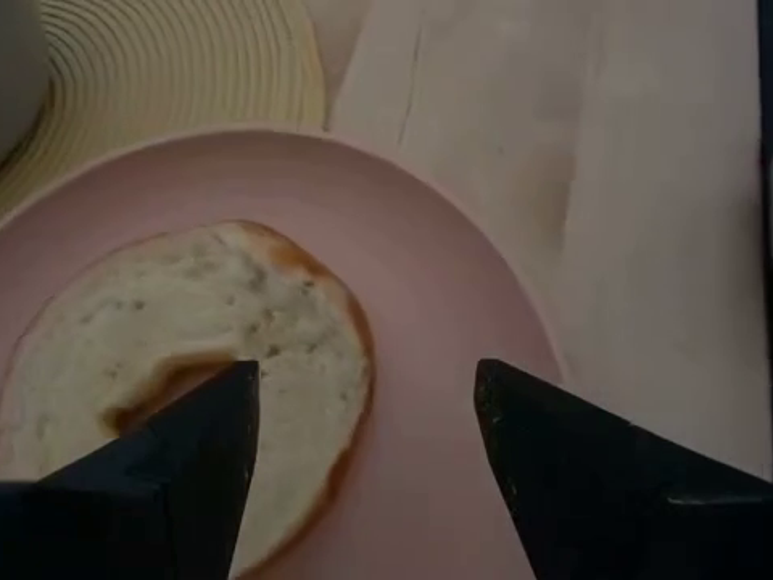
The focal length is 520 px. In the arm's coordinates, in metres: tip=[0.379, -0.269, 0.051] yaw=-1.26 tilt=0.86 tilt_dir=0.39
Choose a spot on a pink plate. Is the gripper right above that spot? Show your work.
Pink plate: at (416, 524)
Going straight down, the gripper lands at: (378, 443)
Gap right in the picture ≈ 0.009 m
Gap up in the picture ≈ -0.022 m
Picture right, in the arm's axes = (cos(yaw), sin(yaw)) = (cos(-1.26), sin(-1.26)) = (0.306, -0.952)
Picture up, in the arm's axes = (-sin(yaw), cos(yaw)) = (0.952, 0.306)
Move = gap right × picture right + gap up × picture up = 0.009 × (0.306, -0.952) + (-0.022) × (0.952, 0.306) = (-0.018, -0.015) m
Goal = tip + move = (0.379, -0.269) + (-0.018, -0.015) = (0.361, -0.284) m
Distance to move = √((-0.018)² + (-0.015)²) = 0.023 m
Lined up (within 0.02 m)? 0.023 ≥ 0.02, so no
